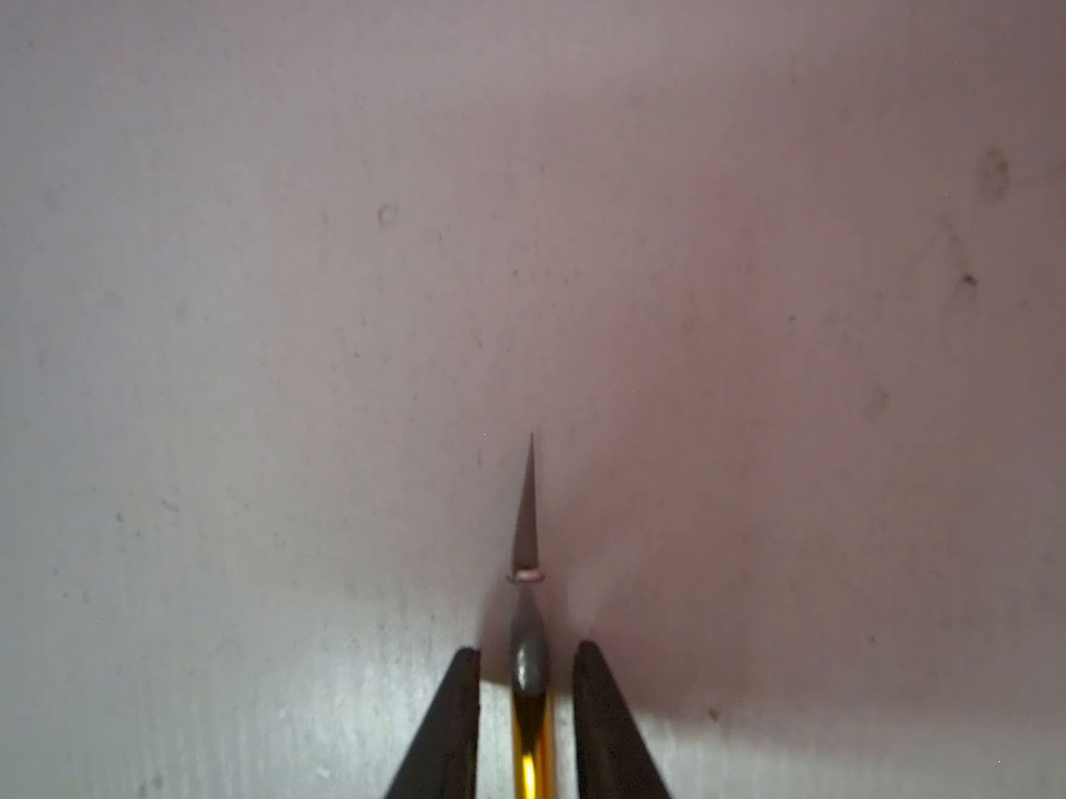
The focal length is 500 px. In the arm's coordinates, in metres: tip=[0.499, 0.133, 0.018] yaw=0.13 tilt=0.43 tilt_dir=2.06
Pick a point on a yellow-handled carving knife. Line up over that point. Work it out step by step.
Yellow-handled carving knife: pixel (530, 732)
Spot straight below the gripper: (532, 673)
Offset right in the picture ≈ 0.000 m
Offset up in the picture ≈ -0.009 m
Picture right, in the arm's axes = (cos(yaw), sin(yaw)) = (cos(0.13), sin(0.13)) = (0.992, 0.130)
Picture up, in the arm's axes = (-sin(yaw), cos(yaw)) = (-0.130, 0.992)
Move = offset right * picture right + offset up * picture up = 0.000 * (0.992, 0.130) + (-0.009) * (-0.130, 0.992) = (0.001, -0.009) m
New position = tip + move = (0.499, 0.133) + (0.001, -0.009) = (0.500, 0.124) m
Distance to move = sqrt(0.001^2 + (-0.009)^2) = 0.009 m
Lined up before moving (within 0.02 m)? 0.009 < 0.02, so yes
